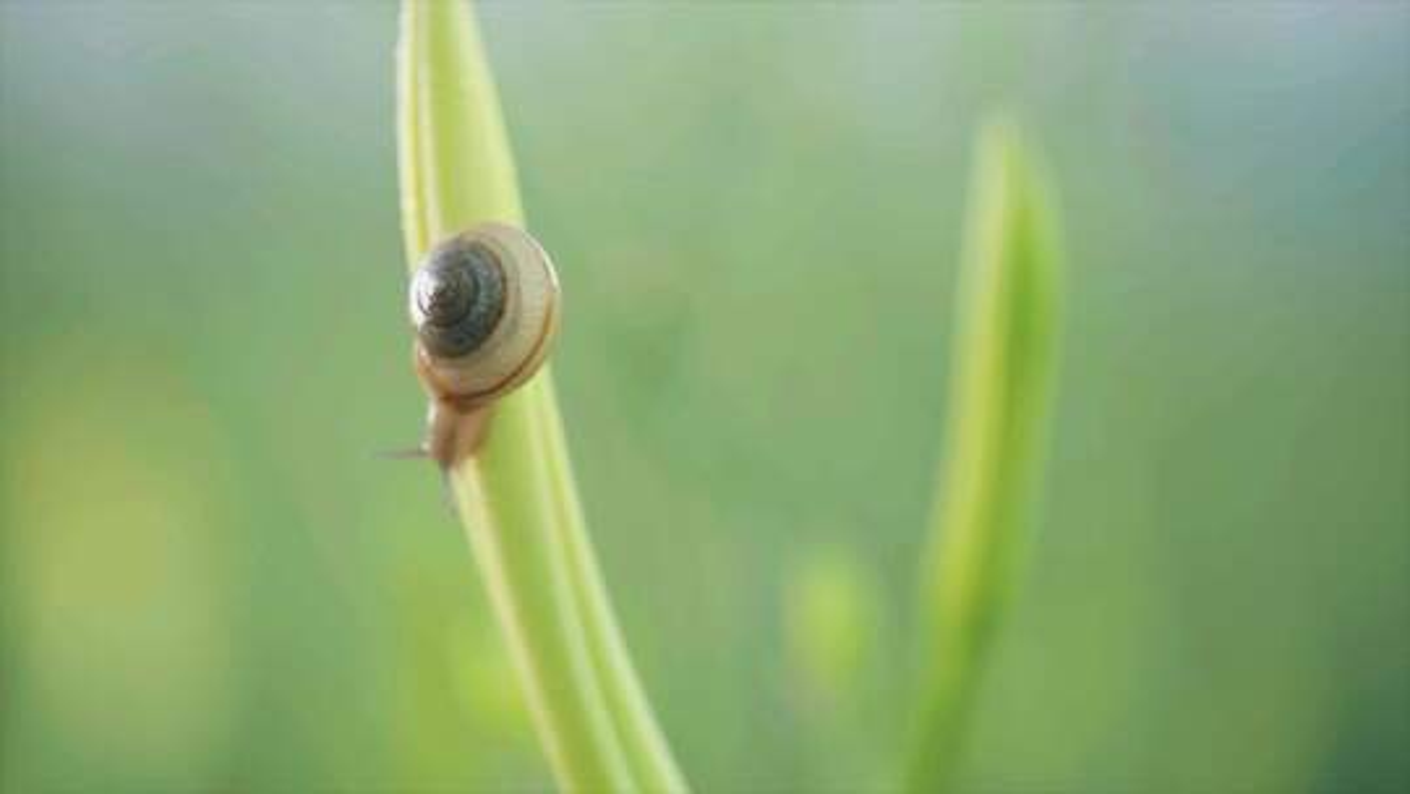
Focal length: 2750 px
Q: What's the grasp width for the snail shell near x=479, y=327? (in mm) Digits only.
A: 9
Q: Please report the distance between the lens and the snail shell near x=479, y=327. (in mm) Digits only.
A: 180
